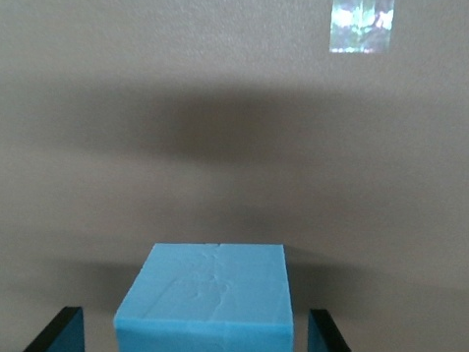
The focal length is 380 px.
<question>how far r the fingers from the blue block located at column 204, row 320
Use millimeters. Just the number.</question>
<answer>32</answer>
